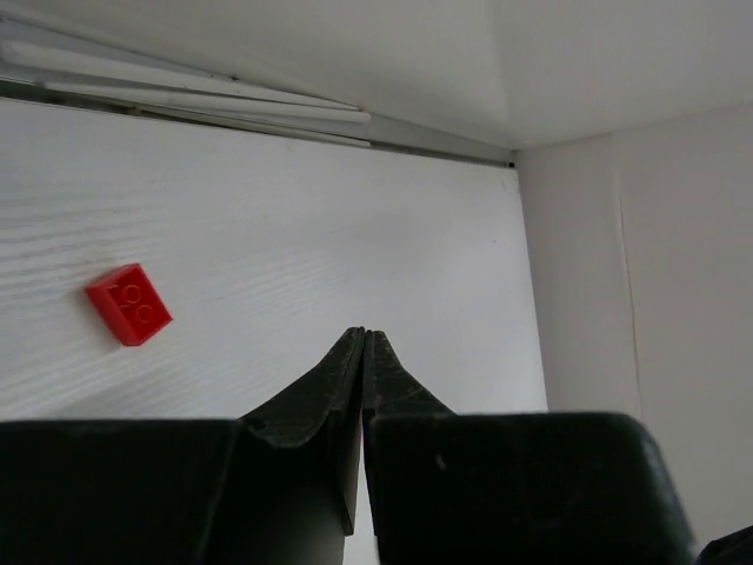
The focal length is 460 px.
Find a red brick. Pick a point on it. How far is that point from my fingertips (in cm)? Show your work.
Where the fingertips would meet: pixel (361, 339), depth ≈ 14.9 cm
Red brick: pixel (128, 305), depth ≈ 15.7 cm
Forward = object depth − fingertip depth = 15.7 − 14.9 = 0.8 cm
Right of the fingertips ≈ -8.0 cm
Down from the fingertips ≈ -1.1 cm
Straight-line distance = √(forward² + right² + down²) = √(0.8² + (-8.0)² + (-1.1)²) = 8.1 cm
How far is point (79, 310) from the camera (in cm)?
14.7
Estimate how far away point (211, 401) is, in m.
0.189
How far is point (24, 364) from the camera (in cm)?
13.3
